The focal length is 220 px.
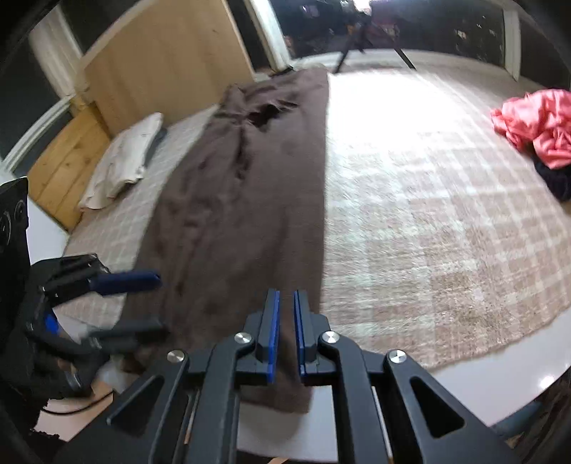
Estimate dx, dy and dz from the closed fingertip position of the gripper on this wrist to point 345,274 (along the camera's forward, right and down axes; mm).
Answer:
(16, 41, -10)

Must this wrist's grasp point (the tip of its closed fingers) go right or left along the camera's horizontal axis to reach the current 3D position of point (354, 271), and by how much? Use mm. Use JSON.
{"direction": "right", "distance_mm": 47}

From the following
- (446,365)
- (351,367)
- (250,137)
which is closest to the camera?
(351,367)

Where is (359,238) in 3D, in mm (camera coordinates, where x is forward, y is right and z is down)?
(158, 56, 1)

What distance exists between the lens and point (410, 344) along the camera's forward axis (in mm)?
106

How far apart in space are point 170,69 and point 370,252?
2.038 feet

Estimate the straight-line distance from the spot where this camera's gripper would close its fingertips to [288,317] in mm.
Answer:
16

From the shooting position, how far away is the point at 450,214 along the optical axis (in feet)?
0.463

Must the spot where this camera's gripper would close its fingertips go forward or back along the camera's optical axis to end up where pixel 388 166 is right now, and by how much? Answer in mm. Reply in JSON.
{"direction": "forward", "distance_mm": 59}

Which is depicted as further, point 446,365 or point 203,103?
point 203,103

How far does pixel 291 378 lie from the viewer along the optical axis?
11.5 centimetres

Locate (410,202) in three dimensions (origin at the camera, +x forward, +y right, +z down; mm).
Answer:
(161, 104, -28)

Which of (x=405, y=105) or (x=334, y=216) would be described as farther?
(x=405, y=105)

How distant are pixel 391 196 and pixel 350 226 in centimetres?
4.8

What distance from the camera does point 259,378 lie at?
6.2cm

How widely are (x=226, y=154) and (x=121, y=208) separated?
0.283 m

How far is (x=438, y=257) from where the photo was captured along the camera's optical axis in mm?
128

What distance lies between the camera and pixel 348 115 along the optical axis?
10.12 inches

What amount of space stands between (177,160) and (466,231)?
0.433m

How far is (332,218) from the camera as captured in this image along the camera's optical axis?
0.174 metres

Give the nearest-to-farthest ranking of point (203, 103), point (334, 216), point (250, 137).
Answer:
point (334, 216) < point (250, 137) < point (203, 103)

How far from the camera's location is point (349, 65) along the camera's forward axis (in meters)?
0.401

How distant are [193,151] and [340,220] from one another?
0.236 m

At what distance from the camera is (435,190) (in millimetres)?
158

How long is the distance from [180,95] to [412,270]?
0.632 m

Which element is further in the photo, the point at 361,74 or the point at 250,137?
the point at 361,74

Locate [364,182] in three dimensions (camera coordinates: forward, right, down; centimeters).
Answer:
(18.5, 7.2, -4.9)
